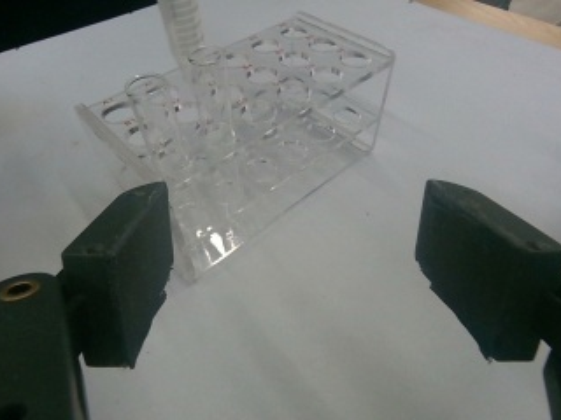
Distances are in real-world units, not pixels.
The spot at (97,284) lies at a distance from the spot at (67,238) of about 180 millimetres.
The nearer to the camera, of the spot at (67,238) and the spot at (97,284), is the spot at (97,284).
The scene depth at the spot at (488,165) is 258 millimetres.
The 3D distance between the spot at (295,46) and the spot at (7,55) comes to 313 millimetres.
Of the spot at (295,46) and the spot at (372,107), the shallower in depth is the spot at (295,46).
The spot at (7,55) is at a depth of 363 millimetres.
